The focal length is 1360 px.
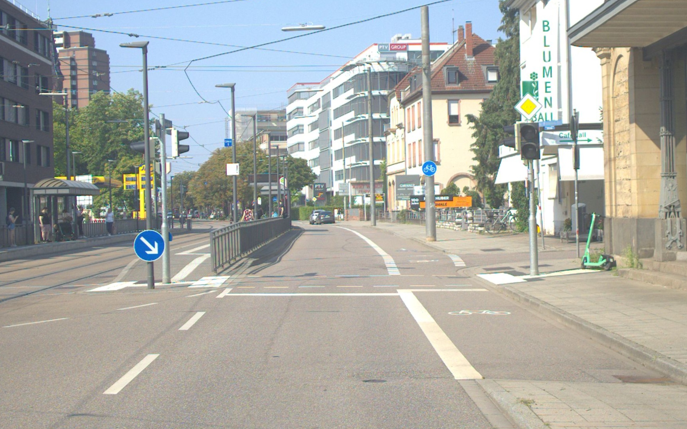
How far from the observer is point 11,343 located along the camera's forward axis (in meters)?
16.2

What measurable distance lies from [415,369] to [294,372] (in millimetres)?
1218

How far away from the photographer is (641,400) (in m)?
11.1

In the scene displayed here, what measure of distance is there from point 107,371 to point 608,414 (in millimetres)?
5034

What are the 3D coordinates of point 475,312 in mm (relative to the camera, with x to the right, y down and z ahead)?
(2020, 1484, 20734)

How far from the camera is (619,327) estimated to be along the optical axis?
55.2 feet

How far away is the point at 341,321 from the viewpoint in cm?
1900

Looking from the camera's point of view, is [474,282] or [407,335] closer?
[407,335]

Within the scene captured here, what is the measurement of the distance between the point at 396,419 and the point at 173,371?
352cm

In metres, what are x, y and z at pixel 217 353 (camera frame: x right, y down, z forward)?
(-1.35, 1.49, 14.57)

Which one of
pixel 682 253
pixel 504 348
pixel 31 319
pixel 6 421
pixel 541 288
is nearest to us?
pixel 6 421

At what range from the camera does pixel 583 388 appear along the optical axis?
12.0 m

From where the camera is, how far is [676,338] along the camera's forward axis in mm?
15135

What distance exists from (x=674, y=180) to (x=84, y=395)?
628 inches

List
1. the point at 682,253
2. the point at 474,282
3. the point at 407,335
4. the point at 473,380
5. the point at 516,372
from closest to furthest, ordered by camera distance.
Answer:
the point at 473,380, the point at 516,372, the point at 407,335, the point at 682,253, the point at 474,282

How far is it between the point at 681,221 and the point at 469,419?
14.0 meters

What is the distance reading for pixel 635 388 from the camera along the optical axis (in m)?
12.1

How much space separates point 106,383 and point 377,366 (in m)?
2.87

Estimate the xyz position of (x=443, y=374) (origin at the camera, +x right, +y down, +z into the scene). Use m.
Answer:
(0.94, 1.50, 12.74)

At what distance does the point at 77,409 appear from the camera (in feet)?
34.4

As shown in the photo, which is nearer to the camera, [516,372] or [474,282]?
[516,372]

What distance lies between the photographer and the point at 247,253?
34319 millimetres

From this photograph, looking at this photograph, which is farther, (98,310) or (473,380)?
(98,310)
